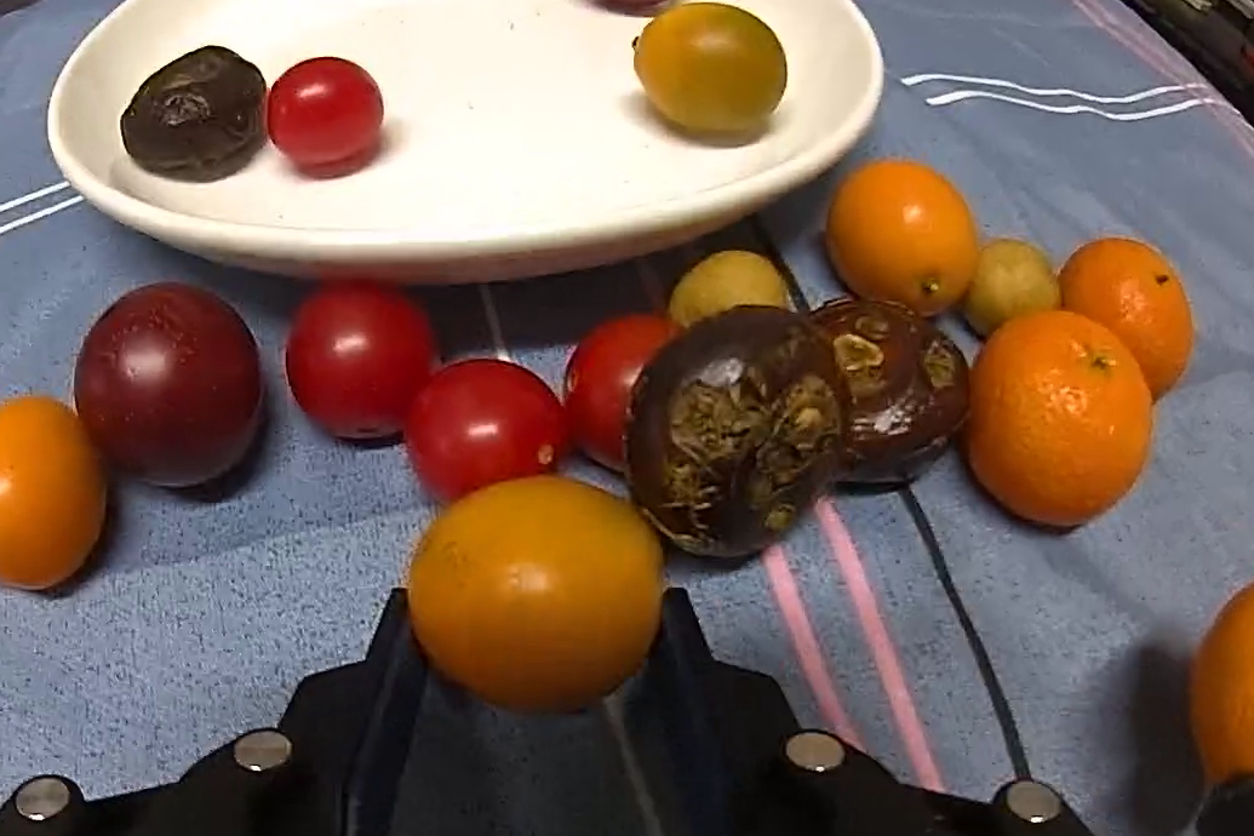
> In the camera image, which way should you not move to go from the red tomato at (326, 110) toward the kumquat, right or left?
left
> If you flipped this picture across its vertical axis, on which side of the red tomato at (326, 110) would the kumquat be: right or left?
left
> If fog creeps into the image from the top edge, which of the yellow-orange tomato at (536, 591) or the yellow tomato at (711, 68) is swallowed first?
the yellow tomato
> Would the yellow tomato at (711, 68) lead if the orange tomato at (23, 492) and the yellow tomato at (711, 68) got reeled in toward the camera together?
no
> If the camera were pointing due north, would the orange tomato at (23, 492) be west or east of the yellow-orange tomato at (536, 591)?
west
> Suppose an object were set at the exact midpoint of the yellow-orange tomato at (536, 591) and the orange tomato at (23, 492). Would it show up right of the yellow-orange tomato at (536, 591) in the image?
no
